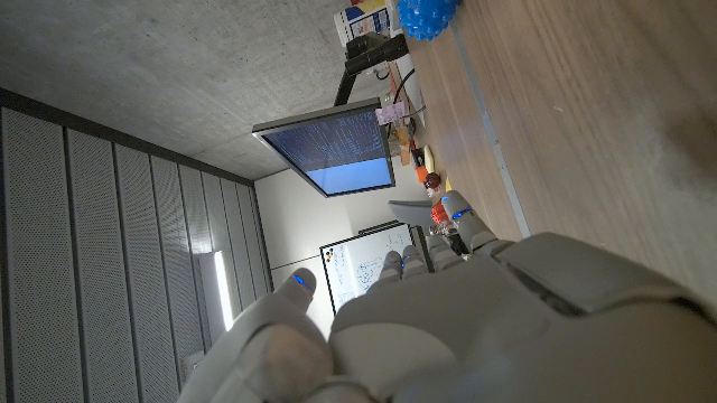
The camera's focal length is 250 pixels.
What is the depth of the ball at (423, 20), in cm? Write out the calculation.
Actual size ≈ 5.2 cm
Edges: (399, 20), (450, 20)
Size in the image = 450 − 399 = 51 px
Distance from the camera = focal length × actual size / size in the image = 250 × 5.2 / 51 = 25.5 cm
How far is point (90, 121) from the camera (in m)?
1.336
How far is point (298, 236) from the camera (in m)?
2.507
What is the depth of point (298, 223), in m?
2.525
